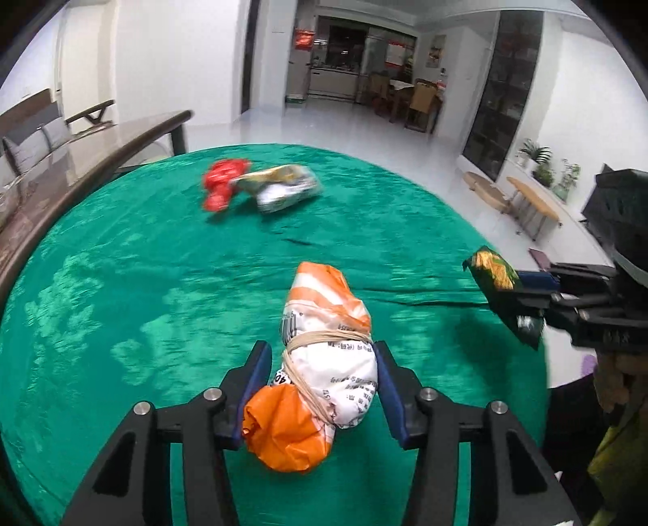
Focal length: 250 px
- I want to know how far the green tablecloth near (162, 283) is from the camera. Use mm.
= 180
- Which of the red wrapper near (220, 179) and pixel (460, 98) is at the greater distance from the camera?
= pixel (460, 98)
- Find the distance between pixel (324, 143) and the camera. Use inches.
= 72.4
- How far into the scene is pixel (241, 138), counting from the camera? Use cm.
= 175.2
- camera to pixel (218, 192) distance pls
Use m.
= 0.246
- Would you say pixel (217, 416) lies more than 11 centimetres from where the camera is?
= Nope
